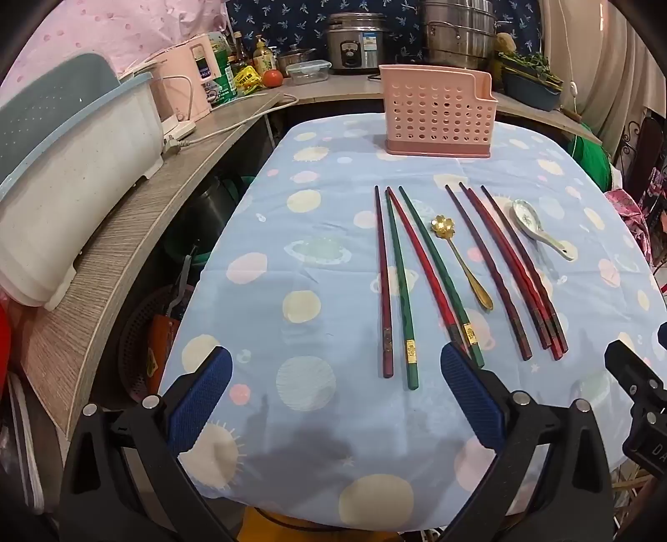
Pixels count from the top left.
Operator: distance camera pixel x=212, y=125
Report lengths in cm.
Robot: 45.4 cm
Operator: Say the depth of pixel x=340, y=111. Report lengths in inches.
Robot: 23.5 in
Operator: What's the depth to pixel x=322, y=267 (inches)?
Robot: 10.0 in
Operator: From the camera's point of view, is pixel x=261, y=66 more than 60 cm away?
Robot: yes
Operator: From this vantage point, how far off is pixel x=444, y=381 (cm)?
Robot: 17.1 cm
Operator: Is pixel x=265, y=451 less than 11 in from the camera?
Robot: yes
